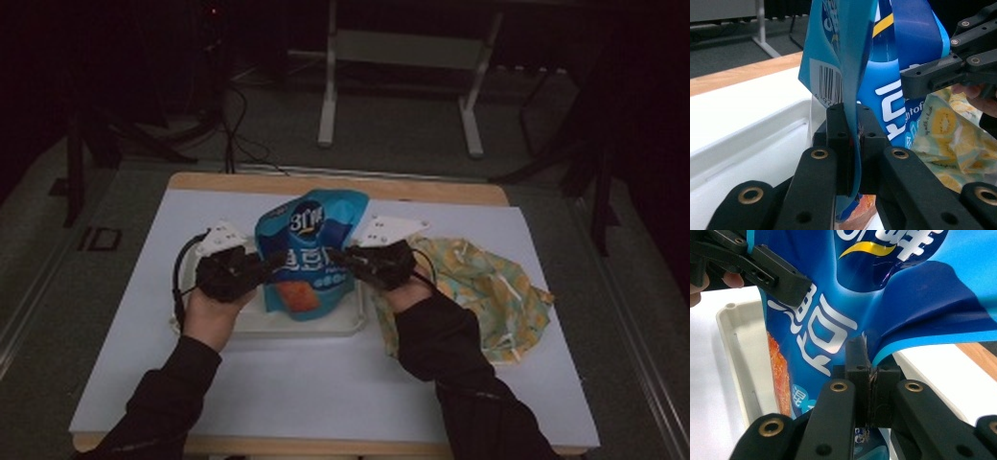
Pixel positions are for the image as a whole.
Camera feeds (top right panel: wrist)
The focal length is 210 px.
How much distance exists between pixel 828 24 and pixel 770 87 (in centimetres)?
29.4

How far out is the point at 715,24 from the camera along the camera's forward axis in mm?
1818

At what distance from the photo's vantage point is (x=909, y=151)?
0.248ft

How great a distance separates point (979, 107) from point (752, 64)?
16.89 inches

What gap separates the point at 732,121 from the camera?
296 millimetres

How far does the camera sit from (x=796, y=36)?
6.570 ft

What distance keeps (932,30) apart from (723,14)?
1745mm

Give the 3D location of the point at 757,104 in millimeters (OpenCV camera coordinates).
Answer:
(-142, -18, 335)

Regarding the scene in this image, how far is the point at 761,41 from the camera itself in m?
1.712

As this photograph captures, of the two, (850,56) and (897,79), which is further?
(897,79)

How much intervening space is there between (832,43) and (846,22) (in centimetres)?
4.7

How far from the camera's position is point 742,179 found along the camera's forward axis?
233 millimetres

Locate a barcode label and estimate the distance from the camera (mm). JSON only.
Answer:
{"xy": [830, 85], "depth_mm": 133}

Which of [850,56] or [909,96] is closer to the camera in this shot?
[850,56]

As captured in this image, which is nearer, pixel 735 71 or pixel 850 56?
pixel 850 56

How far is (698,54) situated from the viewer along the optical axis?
147.9 cm

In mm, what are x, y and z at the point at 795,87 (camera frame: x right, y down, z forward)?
(-92, -52, 388)

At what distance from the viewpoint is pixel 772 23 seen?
2.147 metres
